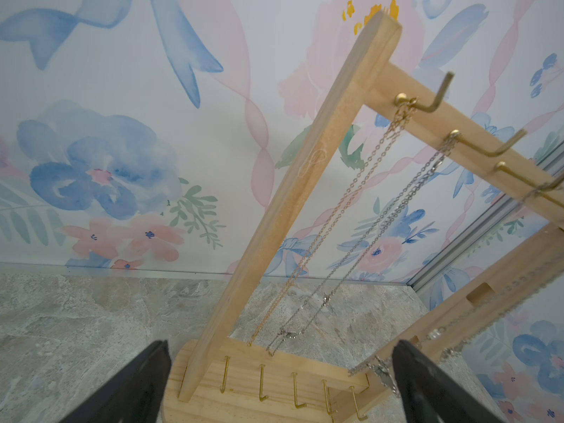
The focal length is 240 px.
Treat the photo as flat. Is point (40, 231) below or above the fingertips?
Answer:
Above.
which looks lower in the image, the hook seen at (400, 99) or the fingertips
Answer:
The fingertips.
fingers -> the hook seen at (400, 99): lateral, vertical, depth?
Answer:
Right: 62 mm, up: 83 mm and forward: 73 mm.
